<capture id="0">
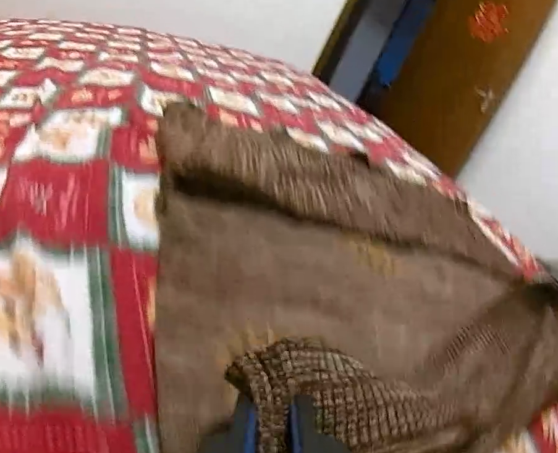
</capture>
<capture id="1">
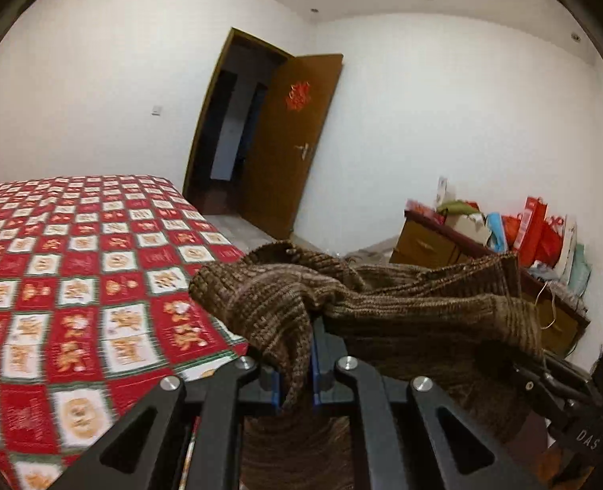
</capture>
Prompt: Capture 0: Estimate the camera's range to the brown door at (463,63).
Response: 225 cm

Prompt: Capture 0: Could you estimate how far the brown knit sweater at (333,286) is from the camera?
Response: 24 cm

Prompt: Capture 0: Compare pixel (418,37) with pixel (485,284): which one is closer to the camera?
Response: pixel (485,284)

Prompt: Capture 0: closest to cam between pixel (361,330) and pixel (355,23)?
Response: pixel (361,330)

